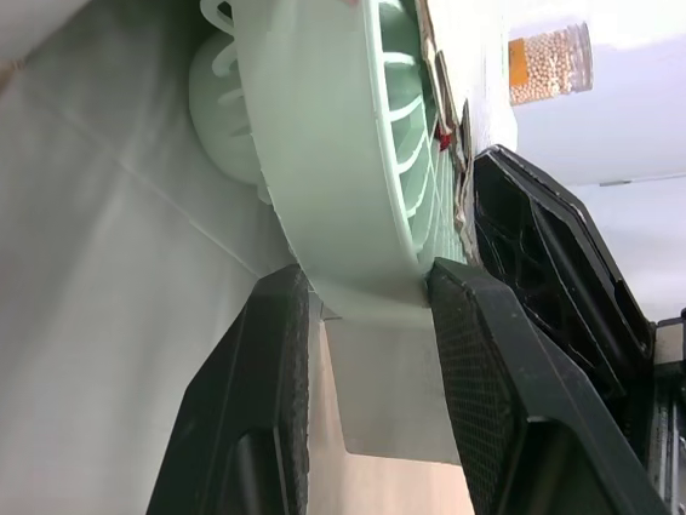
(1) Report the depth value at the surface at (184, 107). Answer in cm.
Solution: Approximately 14.6 cm.
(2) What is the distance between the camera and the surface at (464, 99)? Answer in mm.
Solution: 117 mm, roughly.
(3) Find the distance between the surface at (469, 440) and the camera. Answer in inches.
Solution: Depth: 2.9 in.
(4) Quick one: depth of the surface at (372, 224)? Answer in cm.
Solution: Close to 7.9 cm.
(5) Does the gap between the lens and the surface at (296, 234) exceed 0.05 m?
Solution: Yes.
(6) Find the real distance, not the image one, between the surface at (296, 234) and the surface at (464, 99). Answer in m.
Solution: approx 0.061 m
